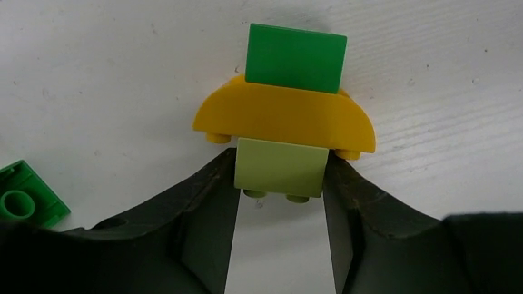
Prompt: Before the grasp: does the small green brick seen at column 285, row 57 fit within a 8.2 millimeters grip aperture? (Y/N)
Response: N

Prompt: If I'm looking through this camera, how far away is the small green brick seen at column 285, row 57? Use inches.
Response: 4.6 inches

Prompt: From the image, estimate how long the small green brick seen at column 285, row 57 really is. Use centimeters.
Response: 3.1 centimeters

